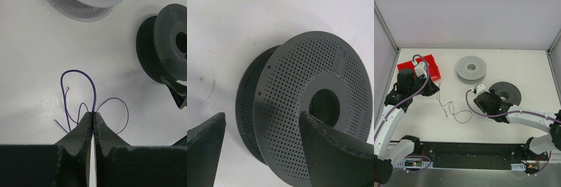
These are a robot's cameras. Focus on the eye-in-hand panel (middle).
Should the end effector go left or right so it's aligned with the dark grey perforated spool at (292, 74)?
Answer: right
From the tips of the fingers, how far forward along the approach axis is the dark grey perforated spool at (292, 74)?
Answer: 0.058 m
